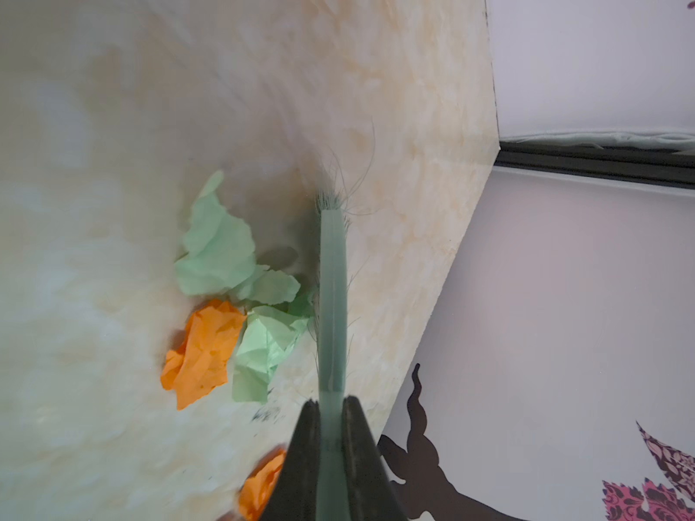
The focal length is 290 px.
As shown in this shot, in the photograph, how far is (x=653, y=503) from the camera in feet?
1.13

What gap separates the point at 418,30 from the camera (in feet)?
0.73

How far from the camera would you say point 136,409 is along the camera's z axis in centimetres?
13.7

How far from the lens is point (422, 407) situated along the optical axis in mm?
474

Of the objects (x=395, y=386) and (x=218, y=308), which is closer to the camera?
(x=218, y=308)

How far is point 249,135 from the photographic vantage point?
0.14 m

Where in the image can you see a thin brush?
(332, 293)

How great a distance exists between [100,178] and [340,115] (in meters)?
0.13

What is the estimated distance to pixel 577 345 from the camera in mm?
414

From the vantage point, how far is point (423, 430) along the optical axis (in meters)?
0.46

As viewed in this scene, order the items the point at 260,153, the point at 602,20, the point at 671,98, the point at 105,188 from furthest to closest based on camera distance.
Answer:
the point at 671,98 > the point at 602,20 > the point at 260,153 > the point at 105,188

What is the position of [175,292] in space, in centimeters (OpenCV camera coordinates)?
(-8.2, 1.4, 13.5)

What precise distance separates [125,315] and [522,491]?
48.3 centimetres

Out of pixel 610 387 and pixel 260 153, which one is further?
pixel 610 387

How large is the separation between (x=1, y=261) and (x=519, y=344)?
51.7cm

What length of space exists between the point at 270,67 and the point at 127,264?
10.7cm

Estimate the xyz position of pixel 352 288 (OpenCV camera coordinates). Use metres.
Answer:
(0.004, 0.022, 0.253)

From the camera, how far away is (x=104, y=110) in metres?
0.10
